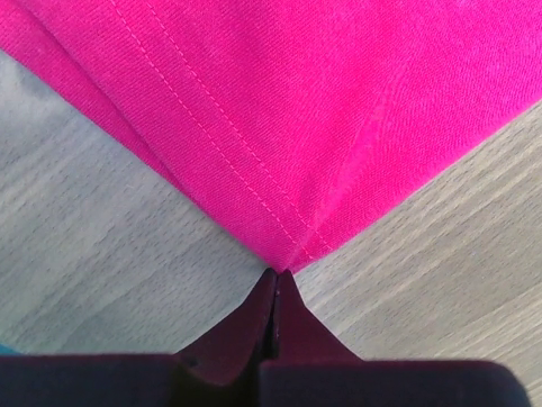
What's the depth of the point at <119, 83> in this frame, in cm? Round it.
Around 12 cm
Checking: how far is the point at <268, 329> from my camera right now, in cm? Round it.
Around 9 cm
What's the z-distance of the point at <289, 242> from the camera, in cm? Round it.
Around 15 cm
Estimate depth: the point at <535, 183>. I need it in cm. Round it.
Around 14 cm
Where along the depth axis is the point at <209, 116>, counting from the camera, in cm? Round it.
Around 12 cm
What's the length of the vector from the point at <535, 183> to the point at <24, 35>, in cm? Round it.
Around 15 cm
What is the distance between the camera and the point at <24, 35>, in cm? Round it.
Around 11 cm
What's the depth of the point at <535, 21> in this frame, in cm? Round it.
Around 11 cm
